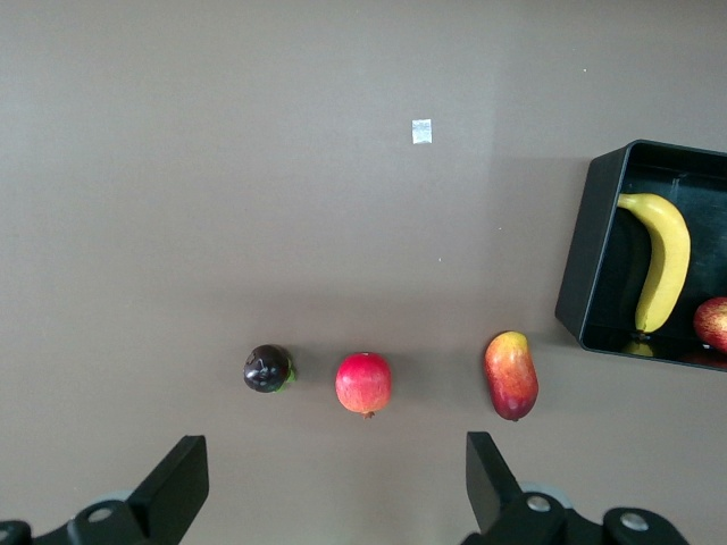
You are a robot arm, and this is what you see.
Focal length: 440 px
distance from camera to pixel (168, 215)? Estimated at 58.8 centimeters.
the depth at pixel (695, 81)? Approximately 54.7 centimeters.
What's the spatial distance between pixel (695, 81) and pixel (168, 215)? Around 69.8 centimeters.
Range to pixel (525, 252)? 59.1 centimeters, roughly.
How far away from the viewer does pixel (58, 53) sit? Somewhere near 55.2 centimeters.
Q: distance between pixel (525, 252) and pixel (225, 128)? It's about 42.6 centimeters.
Give the depth of pixel (225, 128) relative to the camera. 56.5 centimeters, roughly.
what depth is pixel (347, 227) at Roughly 58.6 centimeters from the viewpoint.
